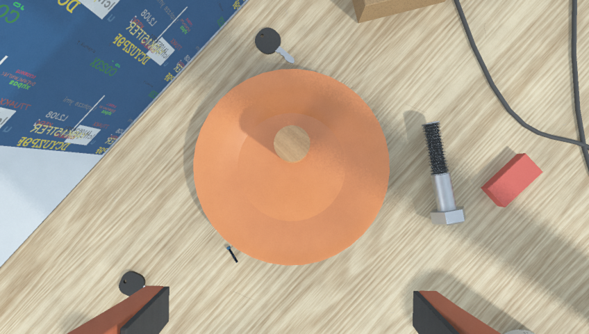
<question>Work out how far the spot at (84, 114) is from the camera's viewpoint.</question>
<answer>about 95 cm</answer>
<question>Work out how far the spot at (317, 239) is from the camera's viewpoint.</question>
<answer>about 38 cm</answer>
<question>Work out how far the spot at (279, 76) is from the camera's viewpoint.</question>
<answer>about 38 cm</answer>
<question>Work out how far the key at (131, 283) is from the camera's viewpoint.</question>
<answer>about 39 cm</answer>
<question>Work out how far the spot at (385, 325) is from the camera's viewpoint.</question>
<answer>about 39 cm</answer>
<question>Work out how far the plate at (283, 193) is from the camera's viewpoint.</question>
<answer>about 39 cm</answer>
